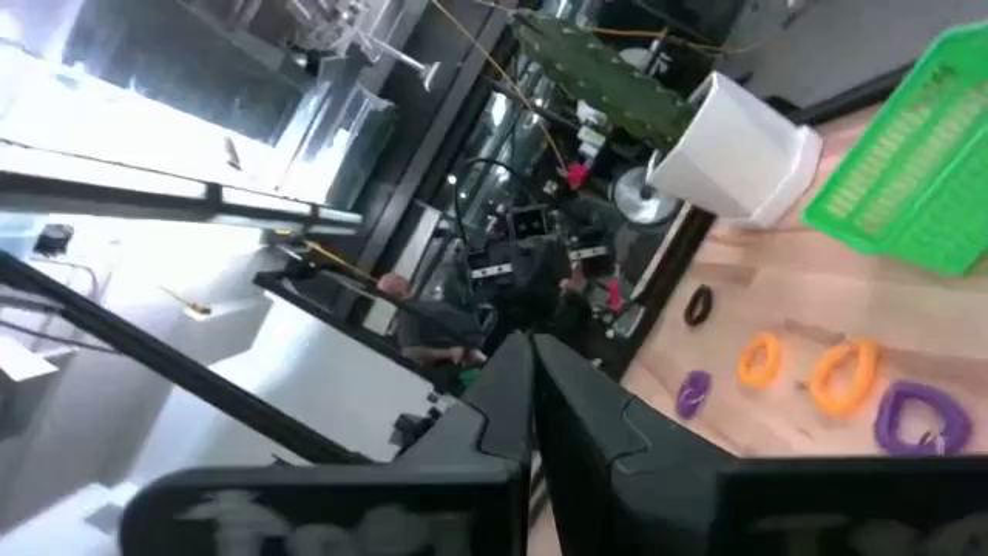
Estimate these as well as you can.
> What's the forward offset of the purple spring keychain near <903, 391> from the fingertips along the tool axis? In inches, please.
~6.0 in
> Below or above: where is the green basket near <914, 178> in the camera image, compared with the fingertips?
above
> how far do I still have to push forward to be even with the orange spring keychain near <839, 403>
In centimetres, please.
~18.8 cm
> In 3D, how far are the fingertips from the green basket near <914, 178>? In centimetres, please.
~40.2 cm
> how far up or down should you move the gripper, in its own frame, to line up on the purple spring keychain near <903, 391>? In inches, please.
down: 4.3 in
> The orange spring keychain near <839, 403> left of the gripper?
no
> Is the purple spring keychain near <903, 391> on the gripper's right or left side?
right
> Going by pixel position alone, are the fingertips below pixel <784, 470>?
no
